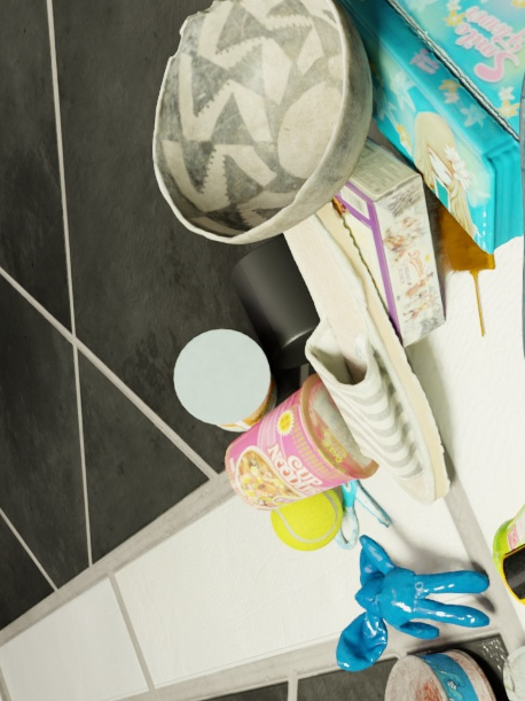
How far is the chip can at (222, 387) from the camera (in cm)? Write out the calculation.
Opposite edges: (224, 328), (224, 430)
Real size across the view ≈ 9.0 cm
Size in pixels = 430 − 328 = 102 px
Focal length ≈ 1050 px
Depth = focal length × real size / size in pixels = 1050 × 9.0 / 102 = 92.6 cm
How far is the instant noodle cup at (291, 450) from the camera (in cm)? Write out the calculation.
Opposite edges: (237, 494), (345, 422)
Real size across the view ≈ 11.0 cm
Size in pixels = √((345 − 237)² + (494 − 422)²) = 130 px
Depth = focal length × real size / size in pixels = 1050 × 11.0 / 130 = 88.8 cm
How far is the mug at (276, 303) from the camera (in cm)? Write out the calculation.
Opposite edges: (253, 249), (306, 364)
Real size across the view ≈ 11.0 cm
Size in pixels = √((306 − 253)² + (364 − 249)²) = 127 px
Depth = focal length × real size / size in pixels = 1050 × 11.0 / 127 = 90.9 cm
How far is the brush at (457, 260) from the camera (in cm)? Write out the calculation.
Opposite edges: (431, 193), (483, 336)
Real size across the view ≈ 10.8 cm
Size in pixels = √((483 − 431)² + (336 − 193)²) = 152 px
Depth = focal length × real size / size in pixels = 1050 × 10.8 / 152 = 74.6 cm
